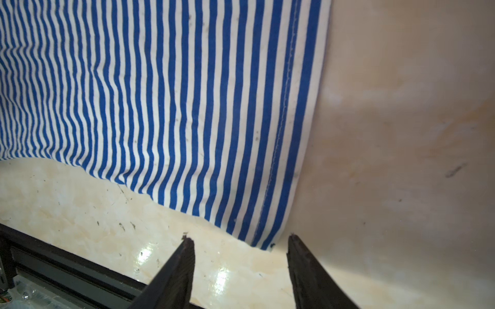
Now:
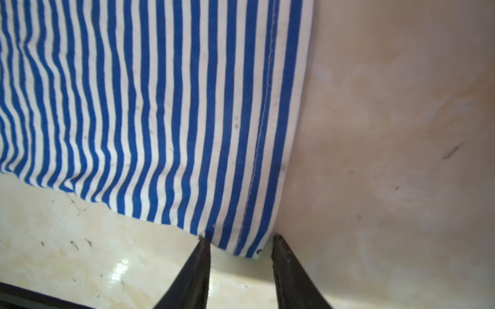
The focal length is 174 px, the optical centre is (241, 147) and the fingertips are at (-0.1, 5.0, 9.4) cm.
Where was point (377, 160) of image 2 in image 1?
[382, 174]
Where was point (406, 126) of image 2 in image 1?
[411, 145]
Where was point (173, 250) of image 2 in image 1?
[199, 238]
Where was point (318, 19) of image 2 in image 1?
[330, 52]
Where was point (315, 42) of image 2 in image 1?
[327, 70]
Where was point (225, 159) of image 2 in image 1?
[246, 165]
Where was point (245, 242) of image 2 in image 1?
[260, 236]
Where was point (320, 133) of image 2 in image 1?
[329, 148]
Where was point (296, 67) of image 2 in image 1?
[309, 92]
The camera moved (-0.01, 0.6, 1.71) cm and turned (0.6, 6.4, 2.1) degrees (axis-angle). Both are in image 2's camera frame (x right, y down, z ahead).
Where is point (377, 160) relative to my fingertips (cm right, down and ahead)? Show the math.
In image 1: (382, 174)
Lens distortion: small
Without the rotation = (382, 174) rotated by (-0.6, -6.4, -2.1) degrees = (353, 169)
Disparity in x = 353 − 377 = -24 px
Pixels from centre = 353 − 241 = 112 px
Depth = (focal length × move right − pixels from centre × move ahead) ÷ disparity = (174 × (-0.01) − 112 × 1.71) ÷ (-24) = (-1.74 − 191.52) ÷ (-24) = -193.26 ÷ (-24) = 8.1 cm
Right of the camera = (x − centre x) × depth ÷ focal length = (377 − 241) × 8.1 ÷ 174 = 6.3 cm
Down from the camera = (y − centre y) × depth ÷ focal length = (160 − 147) × 8.1 ÷ 174 = 0.6 cm
Offset = (right, down, depth) − fingertips = (6.3, 0.6, 8.1) − (-0.1, 5.0, 9.4) = (6.4, -4.4, -1.3) cm
Between the fingers? no
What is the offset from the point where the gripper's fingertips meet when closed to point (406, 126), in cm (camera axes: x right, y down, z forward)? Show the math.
In image 1: (411, 145)
Lens distortion: small
Without the rotation = (411, 145) rotated by (-0.6, -6.4, -2.1) degrees = (376, 142)
Disparity in x = 376 − 406 = -30 px
Pixels from centre = 376 − 241 = 135 px
Depth = (focal length × move right − pixels from centre × move ahead) ÷ disparity = (174 × (-0.01) − 135 × 1.71) ÷ (-30) = (-1.74 − 230.85) ÷ (-30) = -232.59 ÷ (-30) = 7.8 cm
Right of the camera = (x − centre x) × depth ÷ focal length = (406 − 241) × 7.8 ÷ 174 = 7.4 cm
Down from the camera = (y − centre y) × depth ÷ focal length = (126 − 147) × 7.8 ÷ 174 = -0.9 cm
Offset = (right, down, depth) − fingertips = (7.4, -0.9, 7.8) − (-0.1, 5.0, 9.4) = (7.5, -5.9, -1.6) cm
Between the fingers? no
